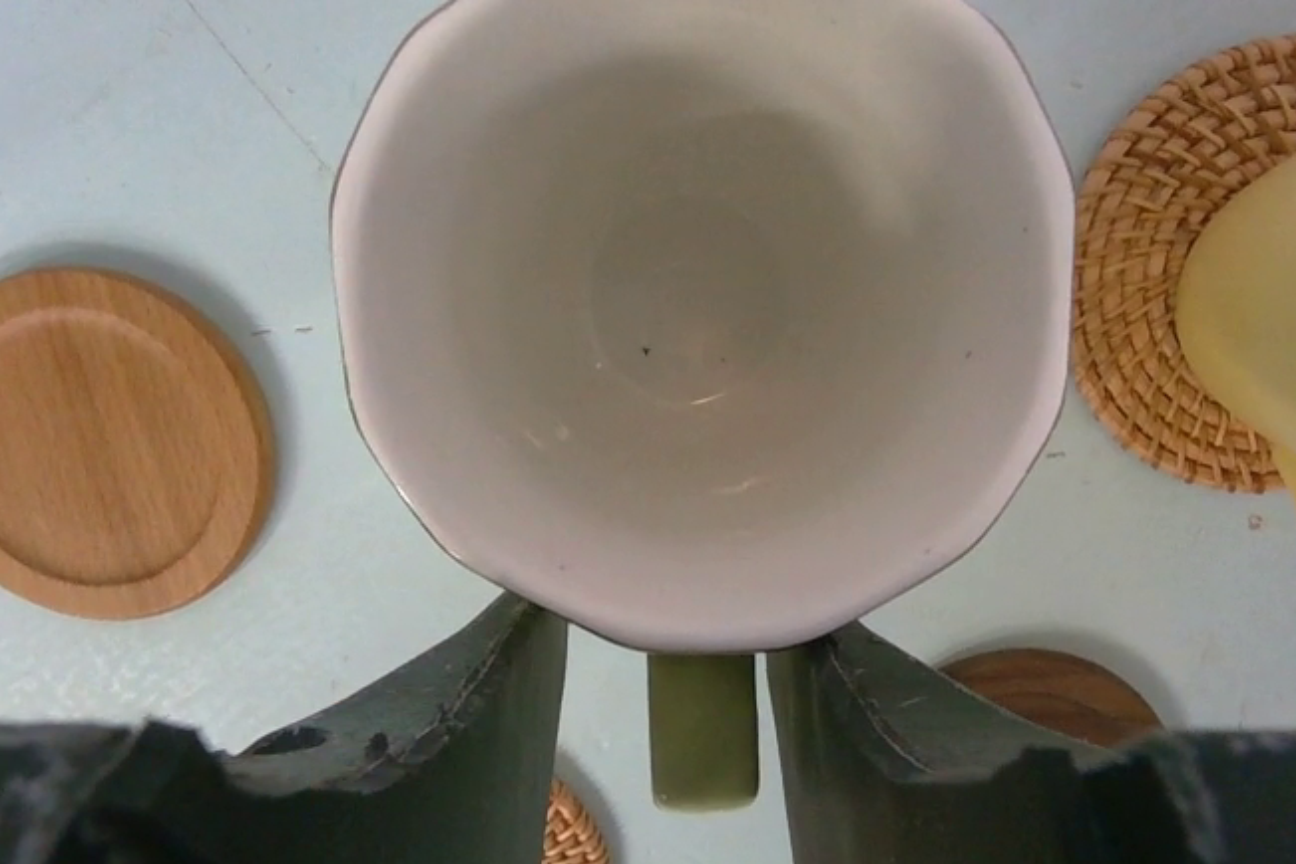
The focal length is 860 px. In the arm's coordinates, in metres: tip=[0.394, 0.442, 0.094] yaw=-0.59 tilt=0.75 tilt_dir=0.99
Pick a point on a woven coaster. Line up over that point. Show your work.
Woven coaster: at (1285, 88)
Going straight down, the gripper lands at: (664, 579)
Offset right in the image ≈ 0.142 m
Offset up in the image ≈ 0.100 m
Image right, in the arm's axes = (cos(yaw), sin(yaw)) = (cos(-0.59), sin(-0.59)) = (0.831, -0.556)
Image up, in the arm's axes = (-sin(yaw), cos(yaw)) = (0.556, 0.831)
Move = offset right · image right + offset up · image up = 0.142 · (0.831, -0.556) + 0.100 · (0.556, 0.831) = (0.174, 0.004) m
Target = tip + move = (0.394, 0.442) + (0.174, 0.004) = (0.568, 0.446) m
Distance to move = √(0.174² + 0.004²) = 0.174 m
Lined up already (within 0.02 m)? 0.174 ≥ 0.02, so no
